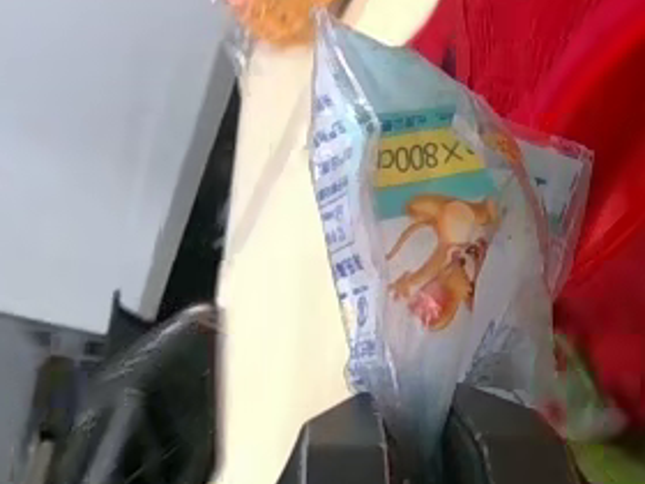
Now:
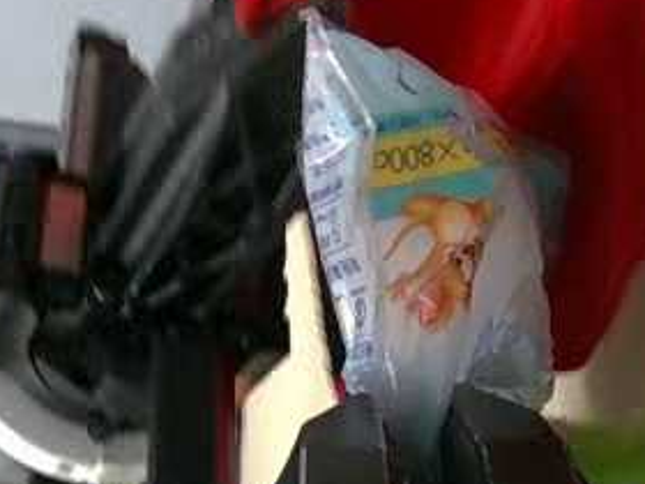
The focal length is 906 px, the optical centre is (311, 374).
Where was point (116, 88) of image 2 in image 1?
[60, 459]
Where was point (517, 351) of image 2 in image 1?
on the gripper
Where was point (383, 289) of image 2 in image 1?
moved
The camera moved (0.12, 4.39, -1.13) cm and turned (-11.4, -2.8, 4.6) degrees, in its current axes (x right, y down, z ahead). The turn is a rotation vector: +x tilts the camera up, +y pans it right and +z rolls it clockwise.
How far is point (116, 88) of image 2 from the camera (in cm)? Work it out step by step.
Same point in image 1: (60, 459)
Lens distortion: small
With the camera's turn undone = (60, 459) rotated by (11.4, 2.8, -4.6) degrees = (108, 296)
Parallax in y = 296 − 88 = 208 px
Pixels from centre = 296 − 374 = -78 px
Depth = (focal length × move down − pixels from centre × move ahead) / parallax = (906 × 4.39 − (-78) × (-1.13)) / 208 = (3977.34 − 88.14) / 208 = 3889.2 / 208 = 18.7 cm
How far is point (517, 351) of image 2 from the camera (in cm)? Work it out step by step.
Same point in image 1: it moves with the camera, so can't triangulate
Depth by eye ≈ 10.1 cm
